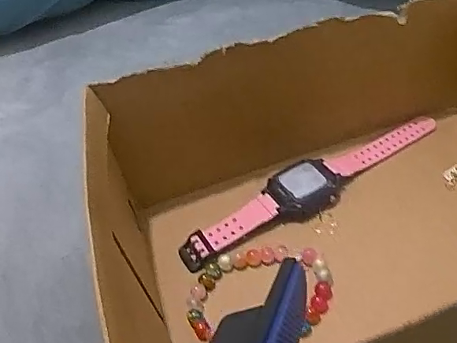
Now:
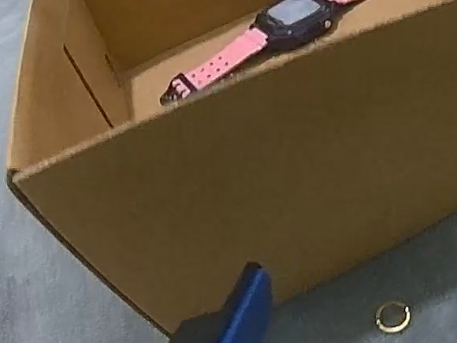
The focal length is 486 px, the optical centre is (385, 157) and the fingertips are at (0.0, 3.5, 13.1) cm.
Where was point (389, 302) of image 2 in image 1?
out of view
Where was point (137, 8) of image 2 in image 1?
[159, 156]
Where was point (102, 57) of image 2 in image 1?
[125, 202]
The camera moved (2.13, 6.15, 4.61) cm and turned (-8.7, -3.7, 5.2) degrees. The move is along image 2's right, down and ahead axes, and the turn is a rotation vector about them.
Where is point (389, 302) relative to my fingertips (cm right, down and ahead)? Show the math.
Match in image 1: out of view, so can't triangulate
Depth ≈ 18.1 cm
Right of the camera ≈ 0.1 cm
Down from the camera ≈ 5.6 cm
From the fingertips = (right, down, depth) - fingertips = (0.1, 5.6, 18.1) - (0.0, 3.5, 13.1) = (0.1, 2.1, 5.0) cm
Between the fingers? no
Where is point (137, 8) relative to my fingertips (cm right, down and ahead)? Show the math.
Match in image 1: (159, 156)
Lens distortion: too large to triangulate
Depth ≈ 27.2 cm
Right of the camera ≈ -15.9 cm
Down from the camera ≈ -9.6 cm
From the fingertips = (right, down, depth) - fingertips = (-15.9, -9.6, 27.2) - (0.0, 3.5, 13.1) = (-15.9, -13.1, 14.1) cm
Between the fingers? no
